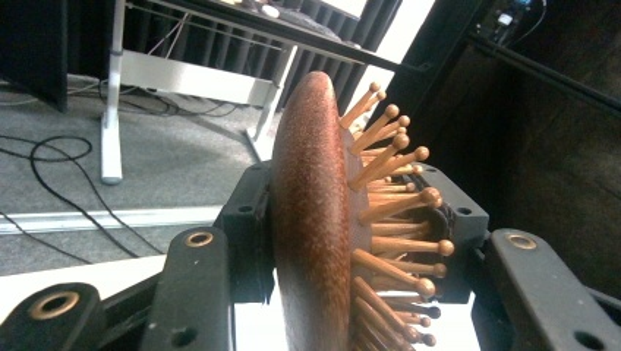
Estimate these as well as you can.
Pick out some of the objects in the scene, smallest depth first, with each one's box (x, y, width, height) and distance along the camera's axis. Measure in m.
white metal desk: [101, 0, 299, 184], 1.349 m
black cable: [98, 80, 139, 37], 1.826 m

